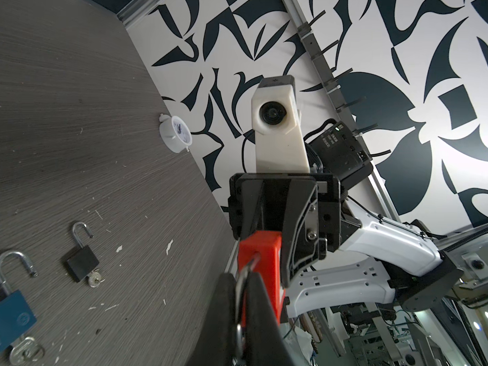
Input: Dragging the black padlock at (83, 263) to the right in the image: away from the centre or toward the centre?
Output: Toward the centre
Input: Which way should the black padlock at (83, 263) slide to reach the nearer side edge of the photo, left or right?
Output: Left
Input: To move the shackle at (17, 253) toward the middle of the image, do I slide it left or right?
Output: Right
